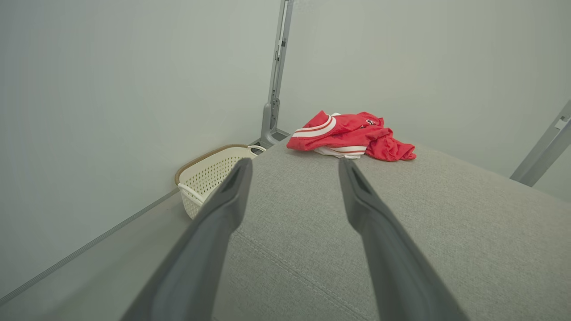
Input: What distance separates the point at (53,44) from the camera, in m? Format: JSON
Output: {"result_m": 0.32}
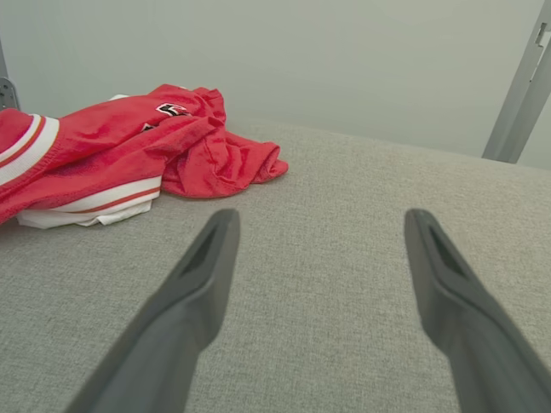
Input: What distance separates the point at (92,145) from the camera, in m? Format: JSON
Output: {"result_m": 0.33}
